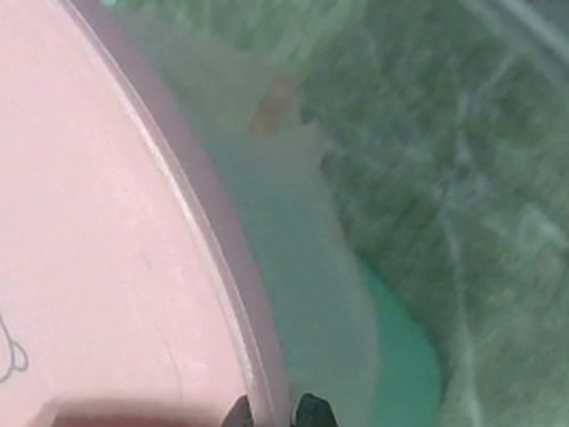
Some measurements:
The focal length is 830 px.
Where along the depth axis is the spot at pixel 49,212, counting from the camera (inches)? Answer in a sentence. The spot at pixel 49,212 is at a depth of 6 in.
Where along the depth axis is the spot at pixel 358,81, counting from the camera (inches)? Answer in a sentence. The spot at pixel 358,81 is at a depth of 19 in.
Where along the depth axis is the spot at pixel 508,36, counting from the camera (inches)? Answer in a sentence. The spot at pixel 508,36 is at a depth of 18 in.
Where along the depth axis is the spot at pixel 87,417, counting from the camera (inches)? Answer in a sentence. The spot at pixel 87,417 is at a depth of 7 in.
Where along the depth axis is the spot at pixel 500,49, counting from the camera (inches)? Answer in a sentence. The spot at pixel 500,49 is at a depth of 18 in.
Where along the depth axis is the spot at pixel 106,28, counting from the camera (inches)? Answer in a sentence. The spot at pixel 106,28 is at a depth of 4 in.
